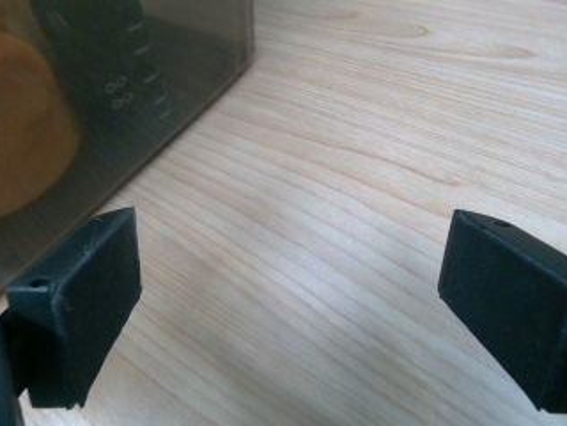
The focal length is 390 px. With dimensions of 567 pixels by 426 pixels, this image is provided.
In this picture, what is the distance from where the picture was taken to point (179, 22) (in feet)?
0.486

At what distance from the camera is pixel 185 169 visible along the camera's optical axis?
0.543ft

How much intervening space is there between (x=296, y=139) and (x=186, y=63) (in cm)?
5.8

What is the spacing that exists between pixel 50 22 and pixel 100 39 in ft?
0.057

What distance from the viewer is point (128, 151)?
15.5cm

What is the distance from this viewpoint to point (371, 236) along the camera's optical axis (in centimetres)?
14.1

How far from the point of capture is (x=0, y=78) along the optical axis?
0.102m

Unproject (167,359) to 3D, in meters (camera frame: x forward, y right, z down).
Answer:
(0.119, -0.037, 0.047)

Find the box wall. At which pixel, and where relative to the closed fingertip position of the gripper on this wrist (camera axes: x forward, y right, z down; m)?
(169,80), offset (0.045, -0.047, -0.064)

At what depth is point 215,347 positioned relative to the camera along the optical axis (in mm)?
121

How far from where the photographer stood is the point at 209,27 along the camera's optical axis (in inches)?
6.49

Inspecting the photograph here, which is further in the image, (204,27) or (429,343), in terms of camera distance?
(204,27)

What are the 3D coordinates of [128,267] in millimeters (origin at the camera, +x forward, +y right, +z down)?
(87, -36, 13)

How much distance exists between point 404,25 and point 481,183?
0.370 feet

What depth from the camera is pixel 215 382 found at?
115mm

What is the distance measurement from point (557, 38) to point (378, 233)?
0.488ft

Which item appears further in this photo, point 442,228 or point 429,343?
point 442,228

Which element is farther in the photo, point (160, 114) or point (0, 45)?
point (160, 114)
